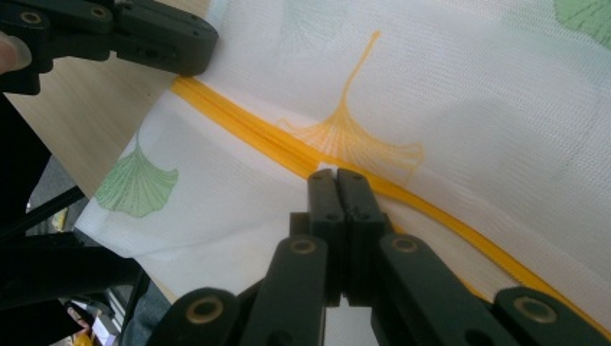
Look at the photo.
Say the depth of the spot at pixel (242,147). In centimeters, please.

14.1 cm

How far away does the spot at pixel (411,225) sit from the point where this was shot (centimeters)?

9.5 cm

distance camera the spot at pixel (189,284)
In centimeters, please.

15.5 cm

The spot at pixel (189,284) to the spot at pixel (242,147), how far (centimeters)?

7.4 cm

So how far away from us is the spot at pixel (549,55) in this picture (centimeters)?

9.4 cm

